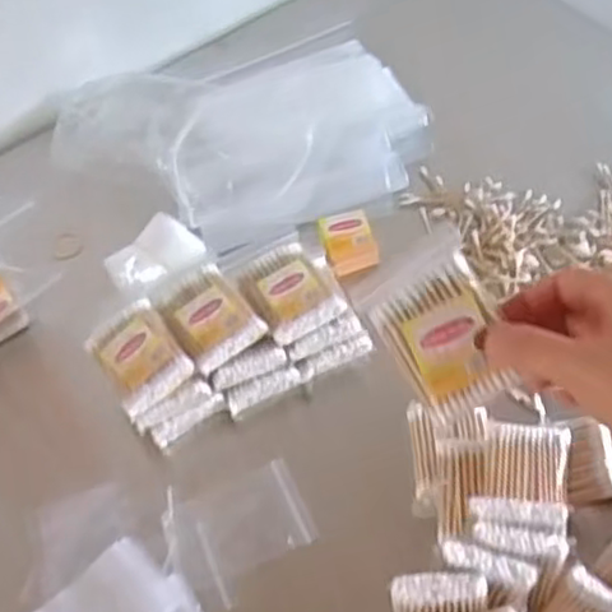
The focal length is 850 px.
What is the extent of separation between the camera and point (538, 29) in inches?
36.97

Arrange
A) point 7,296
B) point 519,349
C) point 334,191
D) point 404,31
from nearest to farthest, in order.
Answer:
point 519,349
point 7,296
point 334,191
point 404,31

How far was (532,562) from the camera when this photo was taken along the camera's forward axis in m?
0.501

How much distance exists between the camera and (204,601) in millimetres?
565

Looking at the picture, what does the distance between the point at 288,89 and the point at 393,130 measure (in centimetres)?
10.4

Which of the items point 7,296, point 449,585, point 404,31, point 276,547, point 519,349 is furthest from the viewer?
point 404,31

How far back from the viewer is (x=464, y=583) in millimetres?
498

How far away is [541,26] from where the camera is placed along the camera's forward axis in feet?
3.073

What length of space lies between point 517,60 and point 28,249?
56.1cm

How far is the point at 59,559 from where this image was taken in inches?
23.09

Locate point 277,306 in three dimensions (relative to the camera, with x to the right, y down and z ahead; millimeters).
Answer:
(-21, 1, 622)

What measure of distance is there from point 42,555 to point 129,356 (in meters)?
0.152

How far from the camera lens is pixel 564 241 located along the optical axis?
70.9 centimetres

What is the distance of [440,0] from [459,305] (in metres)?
0.614

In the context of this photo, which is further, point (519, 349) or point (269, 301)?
point (269, 301)

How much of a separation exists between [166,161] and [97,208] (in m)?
0.111

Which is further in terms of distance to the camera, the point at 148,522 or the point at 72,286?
the point at 72,286

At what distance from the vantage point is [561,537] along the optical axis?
507mm

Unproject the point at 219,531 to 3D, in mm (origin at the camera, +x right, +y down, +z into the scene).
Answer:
(-61, 159, 591)

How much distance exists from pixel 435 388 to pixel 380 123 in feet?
1.371

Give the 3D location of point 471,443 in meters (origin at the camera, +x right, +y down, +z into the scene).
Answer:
(0.111, 0.092, 0.566)

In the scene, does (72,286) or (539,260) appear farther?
(72,286)

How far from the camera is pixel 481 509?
1.703 ft
